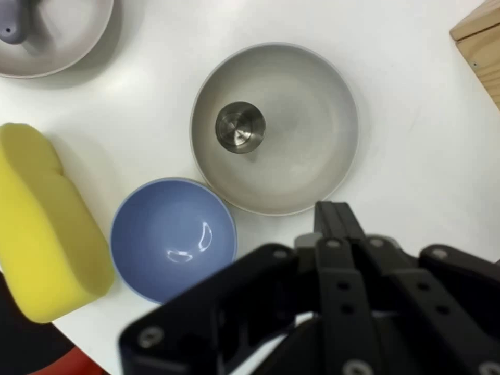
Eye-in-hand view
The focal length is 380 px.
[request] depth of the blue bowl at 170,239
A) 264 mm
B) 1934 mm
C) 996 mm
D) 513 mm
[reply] D
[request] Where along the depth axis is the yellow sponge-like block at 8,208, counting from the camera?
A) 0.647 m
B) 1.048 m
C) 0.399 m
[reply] C
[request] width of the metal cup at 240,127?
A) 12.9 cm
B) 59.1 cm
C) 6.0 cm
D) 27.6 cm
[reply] C
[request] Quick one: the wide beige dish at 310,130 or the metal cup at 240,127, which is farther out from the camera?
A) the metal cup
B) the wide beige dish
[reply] B
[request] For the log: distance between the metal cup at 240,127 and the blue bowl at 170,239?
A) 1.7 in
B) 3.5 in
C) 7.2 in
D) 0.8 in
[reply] C
